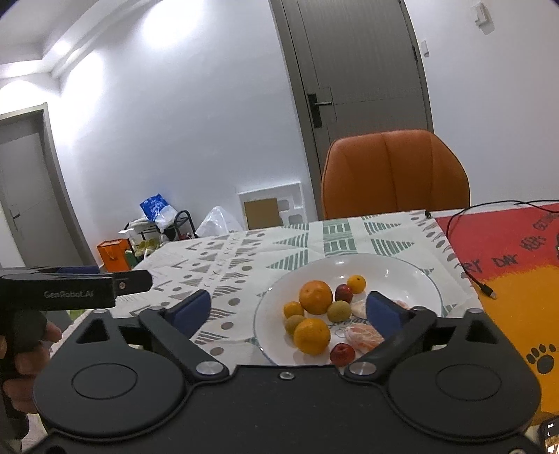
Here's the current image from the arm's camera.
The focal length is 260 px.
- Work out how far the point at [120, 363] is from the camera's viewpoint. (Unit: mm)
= 50
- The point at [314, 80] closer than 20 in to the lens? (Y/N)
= N
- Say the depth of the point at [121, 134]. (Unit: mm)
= 1834
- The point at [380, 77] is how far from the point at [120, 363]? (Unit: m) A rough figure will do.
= 1.80
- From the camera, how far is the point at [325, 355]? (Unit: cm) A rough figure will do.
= 25
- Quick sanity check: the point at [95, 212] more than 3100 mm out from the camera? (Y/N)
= N
